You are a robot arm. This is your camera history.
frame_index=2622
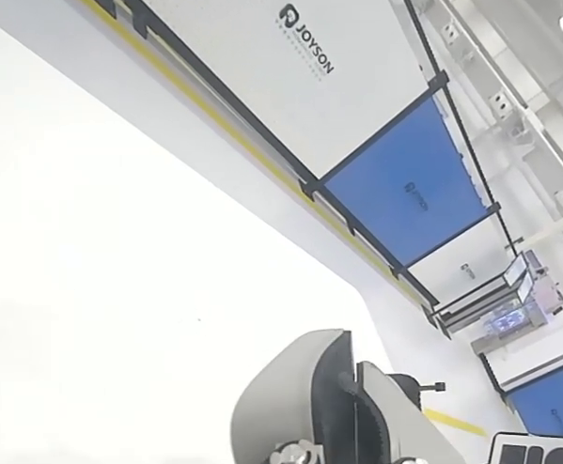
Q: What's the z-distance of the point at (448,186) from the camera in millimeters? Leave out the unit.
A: 2726
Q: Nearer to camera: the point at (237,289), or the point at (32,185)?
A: point at (32,185)
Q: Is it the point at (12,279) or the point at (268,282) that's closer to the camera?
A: point at (12,279)
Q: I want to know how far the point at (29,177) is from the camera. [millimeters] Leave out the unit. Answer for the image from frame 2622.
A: 321
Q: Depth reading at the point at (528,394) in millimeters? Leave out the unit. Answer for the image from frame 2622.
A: 2933
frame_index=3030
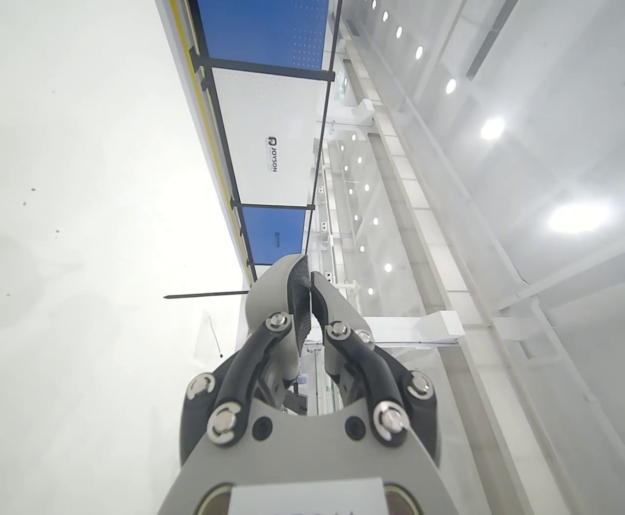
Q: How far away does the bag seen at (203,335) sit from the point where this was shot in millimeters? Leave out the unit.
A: 459
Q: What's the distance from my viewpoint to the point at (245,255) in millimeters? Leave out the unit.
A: 3006
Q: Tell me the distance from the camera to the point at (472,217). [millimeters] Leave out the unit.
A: 3268
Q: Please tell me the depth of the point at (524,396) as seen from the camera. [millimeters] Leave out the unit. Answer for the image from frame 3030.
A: 2517
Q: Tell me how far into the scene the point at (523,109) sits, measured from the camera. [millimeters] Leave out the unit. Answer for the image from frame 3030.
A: 2734
